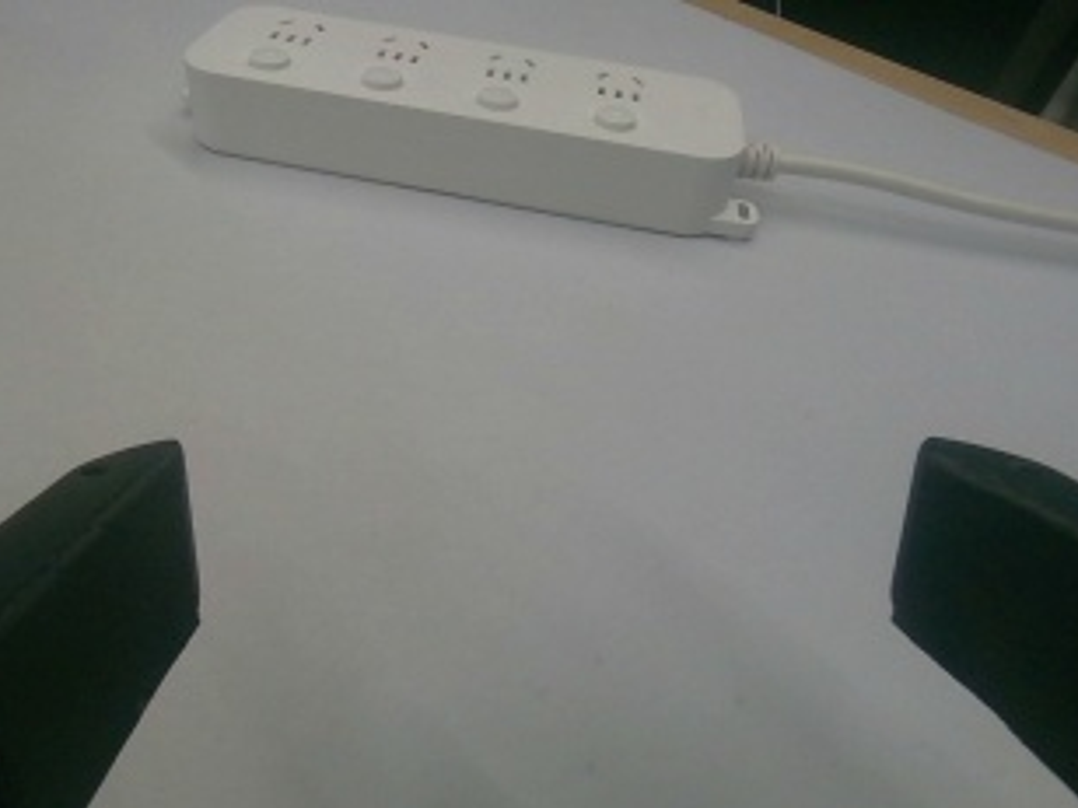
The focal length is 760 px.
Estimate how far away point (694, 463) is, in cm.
20.4
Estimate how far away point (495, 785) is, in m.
0.143
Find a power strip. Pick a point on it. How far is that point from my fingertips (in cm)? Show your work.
Where the fingertips would meet: at (517, 463), depth: about 11.2 cm
Power strip: at (470, 113), depth: about 26.0 cm
Forward = object depth - fingertip depth = 26.0 - 11.2 = 14.8 cm
Right of the fingertips: about -0.4 cm
Down from the fingertips: about -11.1 cm
Total distance = sqrt(forward^2 + right^2 + down^2) = sqrt(14.8^2 + (-0.4)^2 + (-11.1)^2) = 18.5 cm
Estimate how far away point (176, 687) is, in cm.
14.9
